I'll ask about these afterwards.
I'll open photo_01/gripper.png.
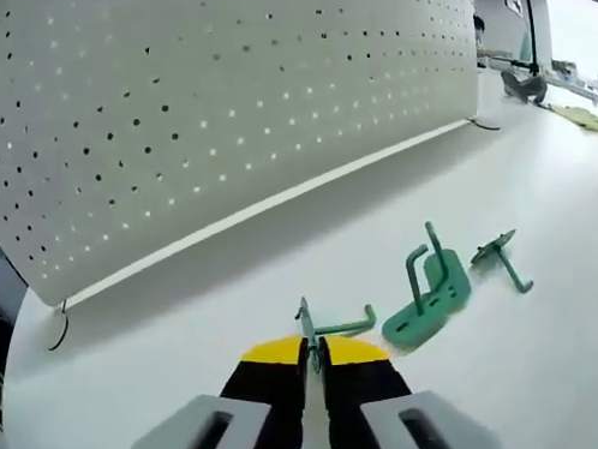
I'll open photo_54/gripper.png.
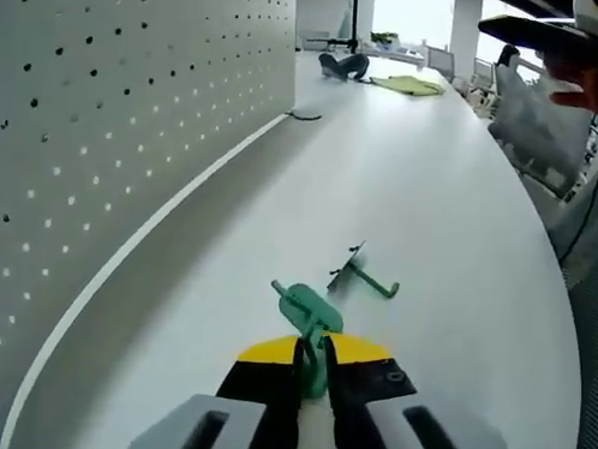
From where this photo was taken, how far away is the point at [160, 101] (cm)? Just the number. 18.0
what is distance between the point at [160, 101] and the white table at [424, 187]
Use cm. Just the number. 28.6
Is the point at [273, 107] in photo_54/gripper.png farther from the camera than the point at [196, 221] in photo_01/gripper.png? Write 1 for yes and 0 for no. 1
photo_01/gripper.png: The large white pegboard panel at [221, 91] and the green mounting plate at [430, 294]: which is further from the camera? large white pegboard panel
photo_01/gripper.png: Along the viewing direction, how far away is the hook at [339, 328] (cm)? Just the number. 13.7
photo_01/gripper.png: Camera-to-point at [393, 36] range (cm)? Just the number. 21.5
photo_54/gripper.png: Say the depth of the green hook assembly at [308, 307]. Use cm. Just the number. 15.0
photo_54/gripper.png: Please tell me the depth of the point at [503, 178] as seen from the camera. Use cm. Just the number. 29.0
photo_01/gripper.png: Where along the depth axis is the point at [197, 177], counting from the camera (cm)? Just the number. 20.8
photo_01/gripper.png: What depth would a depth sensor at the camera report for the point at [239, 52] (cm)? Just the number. 16.9
